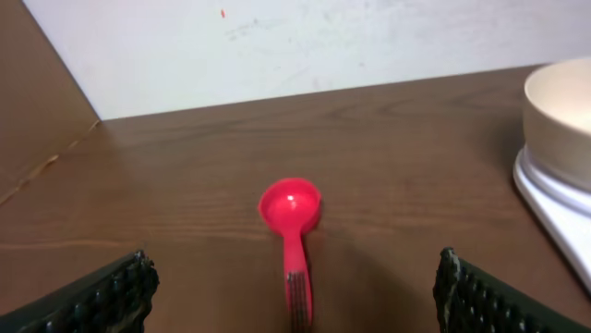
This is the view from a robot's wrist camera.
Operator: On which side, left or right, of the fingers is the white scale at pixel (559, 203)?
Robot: Going by the photo, right.
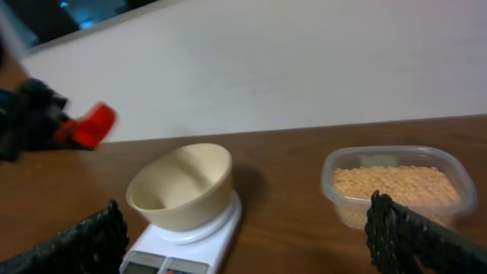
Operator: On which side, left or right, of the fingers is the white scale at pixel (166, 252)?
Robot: Going by the photo, left.
